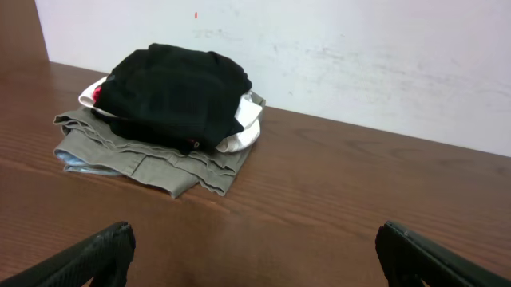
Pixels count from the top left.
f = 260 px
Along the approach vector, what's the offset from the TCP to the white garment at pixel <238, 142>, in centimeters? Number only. 26.8
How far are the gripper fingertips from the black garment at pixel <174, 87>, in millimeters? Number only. 299
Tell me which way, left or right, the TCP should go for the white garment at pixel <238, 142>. left
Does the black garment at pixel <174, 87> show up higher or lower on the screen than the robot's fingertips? higher
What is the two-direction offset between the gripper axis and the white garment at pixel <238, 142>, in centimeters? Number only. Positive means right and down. -2.9, 9.1
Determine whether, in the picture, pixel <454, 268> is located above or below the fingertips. below
